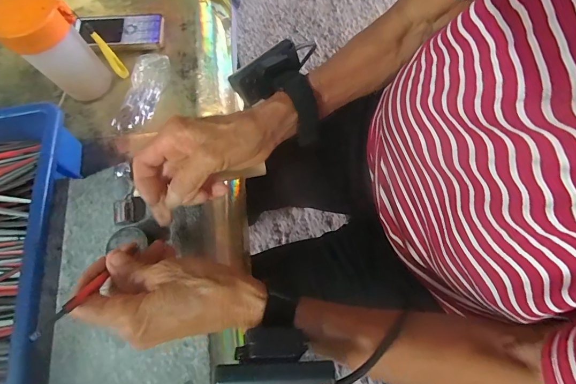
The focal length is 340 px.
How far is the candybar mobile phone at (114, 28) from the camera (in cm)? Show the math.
Opposite edges: (78, 31), (163, 30)
Actual span across the line of sight ≈ 12.0 cm
Span in pixels = √((163 - 78)² + (31 - 30)²) = 85 px
Distance from the camera = focal length × actual span / span in pixels = 340 × 12.0 / 85 = 48.0 cm
